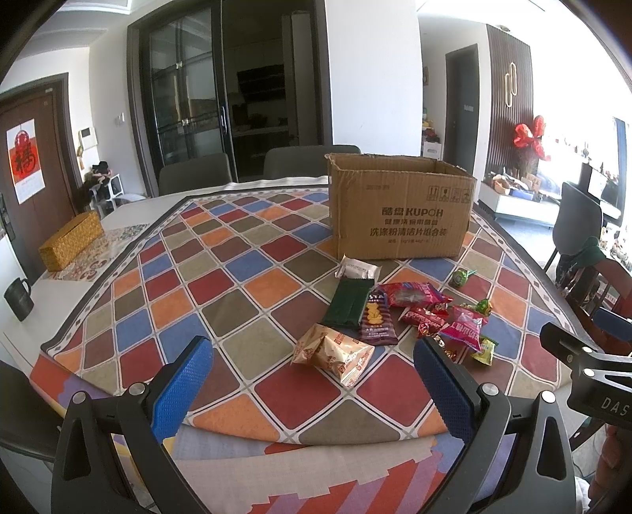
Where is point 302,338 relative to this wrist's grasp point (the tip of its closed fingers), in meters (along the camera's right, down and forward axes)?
(-0.011, 0.041, 0.126)

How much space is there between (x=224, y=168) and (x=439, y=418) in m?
1.065

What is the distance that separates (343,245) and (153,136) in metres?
1.997

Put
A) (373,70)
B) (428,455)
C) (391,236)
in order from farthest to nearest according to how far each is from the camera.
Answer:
(373,70)
(391,236)
(428,455)

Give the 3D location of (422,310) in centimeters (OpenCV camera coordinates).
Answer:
(13.4, 5.1, 27.2)

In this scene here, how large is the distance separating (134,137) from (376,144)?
73.31 inches

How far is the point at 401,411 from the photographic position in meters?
0.191

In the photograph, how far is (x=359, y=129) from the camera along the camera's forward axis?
133.7 centimetres

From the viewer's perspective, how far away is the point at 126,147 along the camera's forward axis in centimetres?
137.8

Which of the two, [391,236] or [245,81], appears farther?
[245,81]

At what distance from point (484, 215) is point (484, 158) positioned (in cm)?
224.4

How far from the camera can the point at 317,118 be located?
139.3cm

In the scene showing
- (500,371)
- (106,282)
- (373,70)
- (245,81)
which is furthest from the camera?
(245,81)

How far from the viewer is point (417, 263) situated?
383 mm

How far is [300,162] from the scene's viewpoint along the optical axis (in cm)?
83.3

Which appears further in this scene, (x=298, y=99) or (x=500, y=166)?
(x=500, y=166)

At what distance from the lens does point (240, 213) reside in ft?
1.952

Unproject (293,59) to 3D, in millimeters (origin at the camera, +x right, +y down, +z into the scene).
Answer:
(-136, -1464, 1230)

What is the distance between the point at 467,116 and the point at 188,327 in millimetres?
3739

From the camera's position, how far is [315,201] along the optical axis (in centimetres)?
62.2

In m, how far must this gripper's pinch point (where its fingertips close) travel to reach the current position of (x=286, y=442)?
0.127

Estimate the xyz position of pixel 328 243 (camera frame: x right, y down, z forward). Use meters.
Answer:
(0.028, -0.046, 0.445)

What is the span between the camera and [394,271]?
1.215 feet

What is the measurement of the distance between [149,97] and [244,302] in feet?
6.740

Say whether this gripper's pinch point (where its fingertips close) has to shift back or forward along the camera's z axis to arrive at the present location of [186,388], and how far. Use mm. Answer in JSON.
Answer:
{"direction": "back", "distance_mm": 54}

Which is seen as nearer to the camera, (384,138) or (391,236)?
(391,236)

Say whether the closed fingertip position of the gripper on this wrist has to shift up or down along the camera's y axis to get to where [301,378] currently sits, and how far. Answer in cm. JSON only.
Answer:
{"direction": "down", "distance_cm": 7.9}
